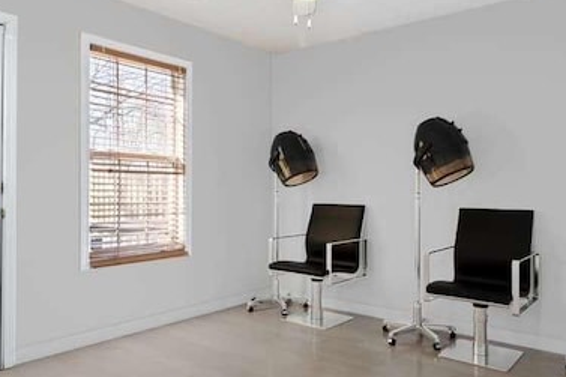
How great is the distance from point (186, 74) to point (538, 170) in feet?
9.85

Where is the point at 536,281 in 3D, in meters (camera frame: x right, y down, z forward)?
(1.79, 0.66, 3.21)

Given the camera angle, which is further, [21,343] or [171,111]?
[171,111]

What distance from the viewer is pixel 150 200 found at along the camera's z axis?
4.17 metres

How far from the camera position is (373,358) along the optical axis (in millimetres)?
3226

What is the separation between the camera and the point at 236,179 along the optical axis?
4.76m

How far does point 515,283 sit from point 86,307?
9.84 feet

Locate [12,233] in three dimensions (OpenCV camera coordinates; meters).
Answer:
(-1.72, 0.30, 3.33)

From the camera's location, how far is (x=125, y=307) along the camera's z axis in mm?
3924

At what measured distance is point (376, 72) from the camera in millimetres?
4267

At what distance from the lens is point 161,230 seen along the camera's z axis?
4.24 meters

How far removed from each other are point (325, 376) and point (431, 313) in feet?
4.40

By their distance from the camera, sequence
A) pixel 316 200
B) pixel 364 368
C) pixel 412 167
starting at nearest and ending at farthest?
pixel 364 368 → pixel 412 167 → pixel 316 200

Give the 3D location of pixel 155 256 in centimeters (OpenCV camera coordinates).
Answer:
(-104, 57, 415)

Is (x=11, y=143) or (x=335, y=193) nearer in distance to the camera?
(x=11, y=143)

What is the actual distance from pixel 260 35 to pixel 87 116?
1725 millimetres

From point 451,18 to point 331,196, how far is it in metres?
1.88

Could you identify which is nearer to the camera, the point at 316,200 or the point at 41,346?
the point at 41,346

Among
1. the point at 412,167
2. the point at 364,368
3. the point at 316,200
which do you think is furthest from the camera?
the point at 316,200

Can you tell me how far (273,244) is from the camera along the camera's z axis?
4426mm

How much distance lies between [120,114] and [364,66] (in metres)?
2.10

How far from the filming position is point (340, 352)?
337cm

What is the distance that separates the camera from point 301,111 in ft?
16.0
